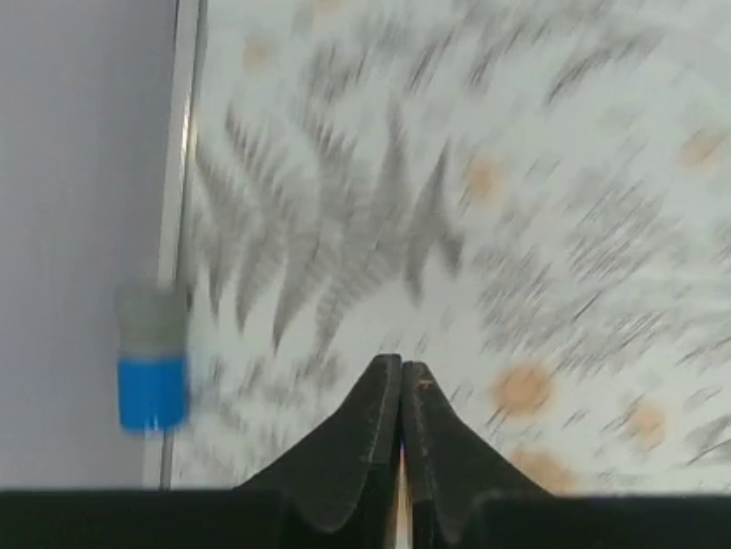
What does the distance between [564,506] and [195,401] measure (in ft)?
0.97

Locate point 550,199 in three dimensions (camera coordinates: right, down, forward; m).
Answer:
(0.069, -0.028, 0.250)

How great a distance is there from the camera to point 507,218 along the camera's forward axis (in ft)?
0.84

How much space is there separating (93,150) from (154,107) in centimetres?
3.5

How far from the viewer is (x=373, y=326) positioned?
10.92 inches

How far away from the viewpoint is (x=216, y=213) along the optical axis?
300 millimetres

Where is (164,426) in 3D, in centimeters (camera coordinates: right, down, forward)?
(-8.8, 6.7, 30.4)

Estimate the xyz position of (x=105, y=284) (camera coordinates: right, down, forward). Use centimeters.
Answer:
(-11.9, 0.5, 31.9)

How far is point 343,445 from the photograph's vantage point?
9.4 centimetres

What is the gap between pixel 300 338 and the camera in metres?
0.29

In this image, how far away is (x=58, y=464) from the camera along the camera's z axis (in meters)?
0.31

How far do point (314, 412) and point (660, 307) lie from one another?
0.14 m

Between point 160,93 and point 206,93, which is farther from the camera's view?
point 160,93

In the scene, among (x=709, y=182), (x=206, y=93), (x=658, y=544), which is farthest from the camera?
(x=206, y=93)

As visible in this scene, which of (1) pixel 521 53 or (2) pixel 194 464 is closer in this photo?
(1) pixel 521 53

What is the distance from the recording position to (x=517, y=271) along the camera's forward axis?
255mm

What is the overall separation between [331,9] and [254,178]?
0.246ft

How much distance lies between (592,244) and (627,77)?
0.06 m

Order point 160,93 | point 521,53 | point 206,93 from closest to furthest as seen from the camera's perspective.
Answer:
1. point 521,53
2. point 206,93
3. point 160,93

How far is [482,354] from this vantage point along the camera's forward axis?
262 millimetres

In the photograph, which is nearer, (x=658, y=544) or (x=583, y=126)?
(x=658, y=544)

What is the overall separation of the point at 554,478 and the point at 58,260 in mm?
223

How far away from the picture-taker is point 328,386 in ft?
0.94
